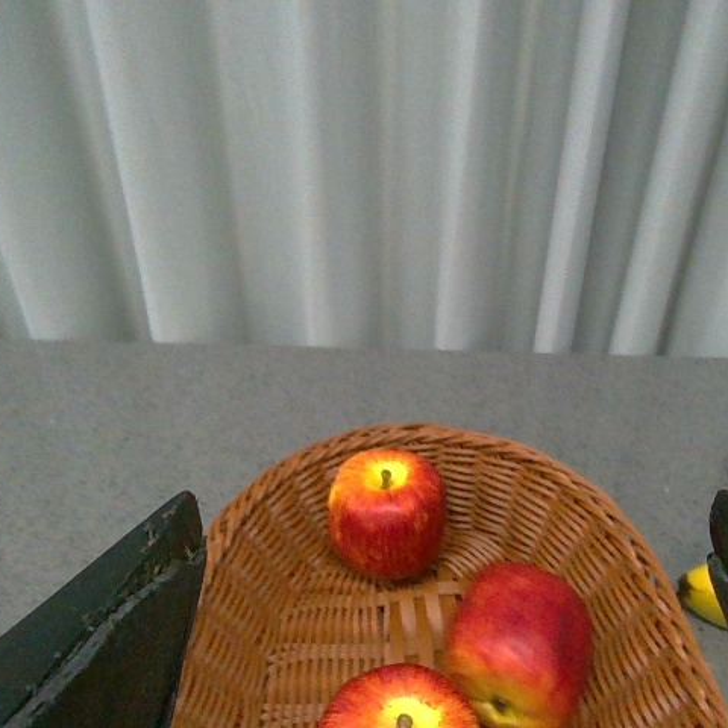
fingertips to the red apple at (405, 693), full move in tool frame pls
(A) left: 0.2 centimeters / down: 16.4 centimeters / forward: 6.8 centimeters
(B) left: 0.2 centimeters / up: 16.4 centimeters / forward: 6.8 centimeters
A
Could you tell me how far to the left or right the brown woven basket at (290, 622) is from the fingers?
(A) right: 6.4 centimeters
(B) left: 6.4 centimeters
B
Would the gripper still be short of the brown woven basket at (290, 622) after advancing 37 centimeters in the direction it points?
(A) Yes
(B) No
B
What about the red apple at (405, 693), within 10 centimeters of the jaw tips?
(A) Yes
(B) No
B
